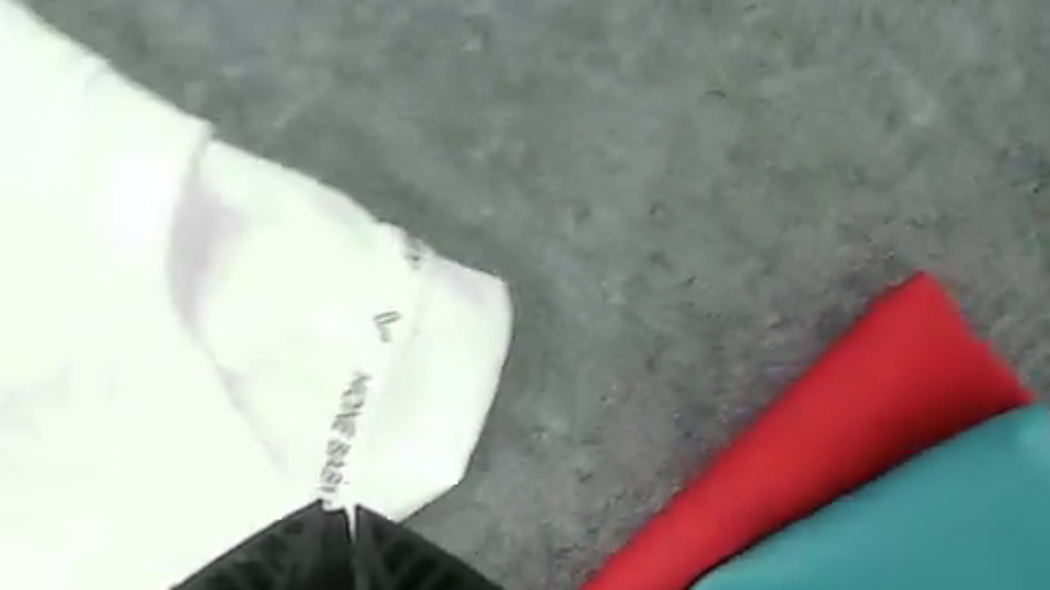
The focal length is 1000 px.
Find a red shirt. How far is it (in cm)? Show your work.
Position in the image: (797, 467)
Endpoints: (591, 576), (975, 336)
Size in the image = √((975 − 591)² + (576 − 336)²) = 453 px
Real size ≈ 8.7 cm
Depth = focal length × real size ÷ size in the image = 1000 × 8.7 ÷ 453 = 19.2 cm
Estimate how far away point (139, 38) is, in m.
0.17
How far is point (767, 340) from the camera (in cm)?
19.9
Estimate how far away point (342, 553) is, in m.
0.13
